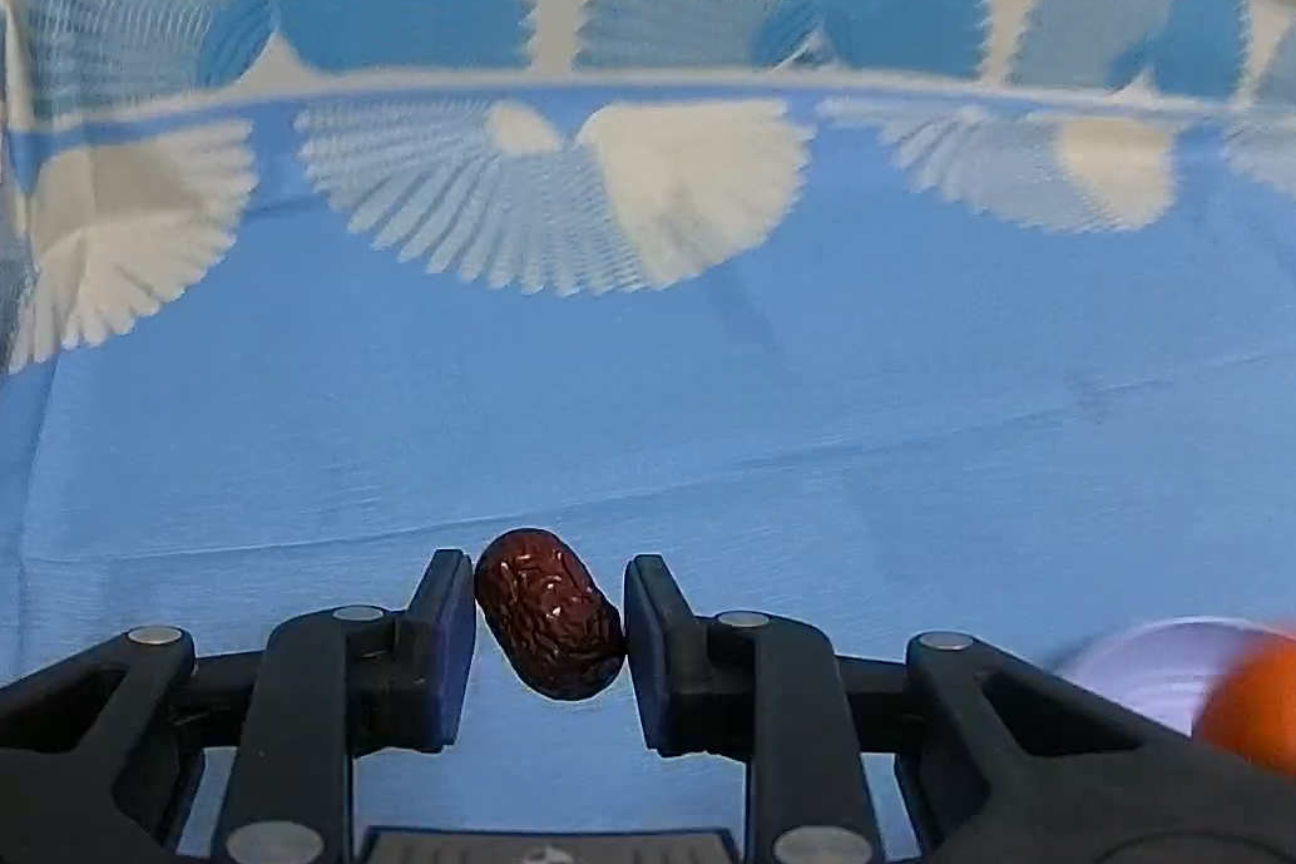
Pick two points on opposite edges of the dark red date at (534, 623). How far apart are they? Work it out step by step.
Physical span ≈ 1.9 cm
Edge pixels: (501, 646), (595, 583)
Span in pixels = sqrt((595 - 501)^2 + (646 - 583)^2) = 113 px
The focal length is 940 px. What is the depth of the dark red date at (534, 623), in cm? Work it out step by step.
Distance from the camera = focal length * physical span / span in pixels = 940 * 1.9 / 113 = 15.8 cm
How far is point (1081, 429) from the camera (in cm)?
37.8
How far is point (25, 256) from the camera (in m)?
0.432
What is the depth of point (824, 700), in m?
0.085
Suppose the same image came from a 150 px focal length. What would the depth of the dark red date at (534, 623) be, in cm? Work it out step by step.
Distance from the camera = focal length * physical span / span in pixels = 150 * 1.9 / 113 = 2.5 cm
